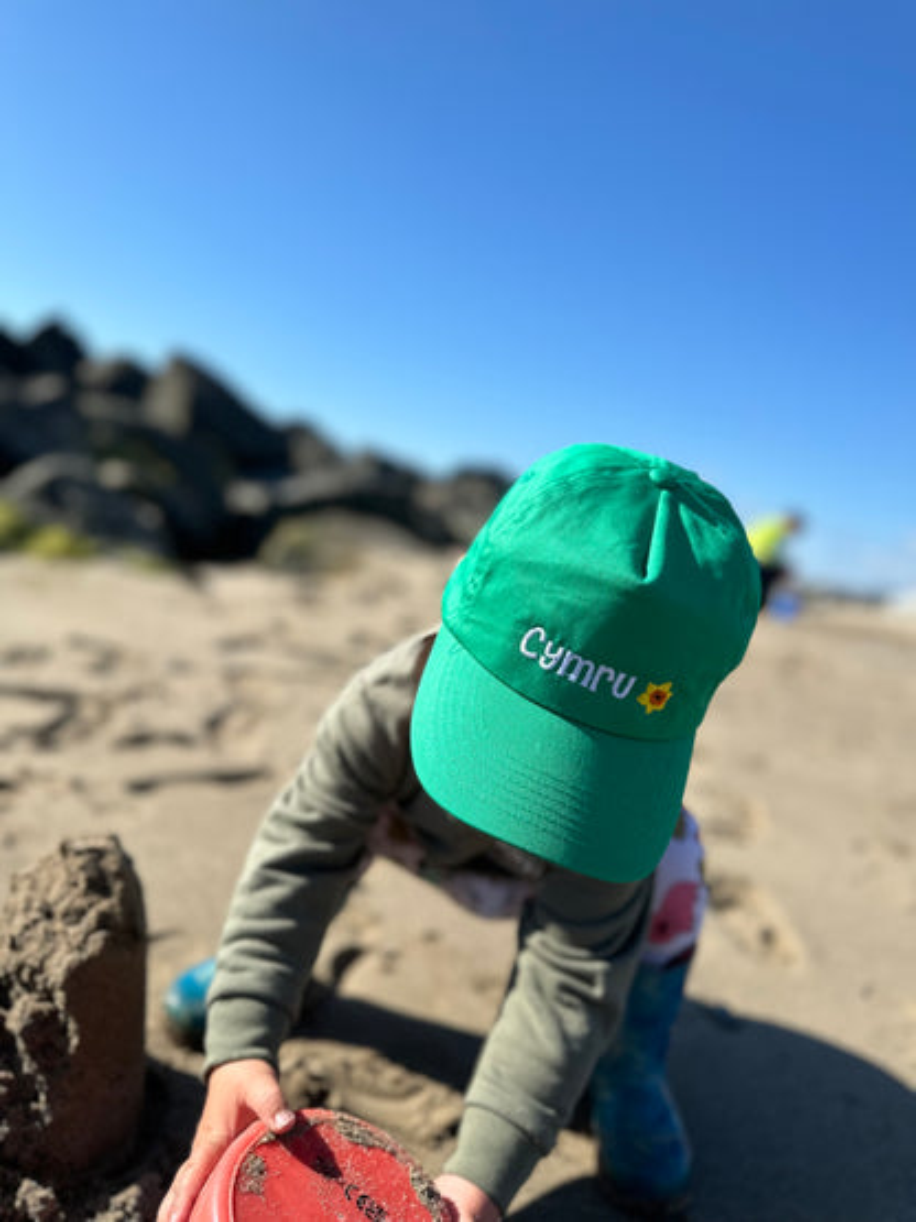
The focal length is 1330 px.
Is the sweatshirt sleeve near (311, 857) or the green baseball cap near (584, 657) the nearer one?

I'd say the green baseball cap.

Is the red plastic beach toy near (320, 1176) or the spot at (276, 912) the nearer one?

I'd say the red plastic beach toy near (320, 1176).

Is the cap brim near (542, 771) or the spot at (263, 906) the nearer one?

I'd say the cap brim near (542, 771).

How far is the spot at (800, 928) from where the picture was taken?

It's about 131.8 cm away.

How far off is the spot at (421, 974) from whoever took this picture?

Roughly 114.1 cm from the viewpoint.

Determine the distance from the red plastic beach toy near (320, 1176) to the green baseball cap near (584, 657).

About 32.3 cm.

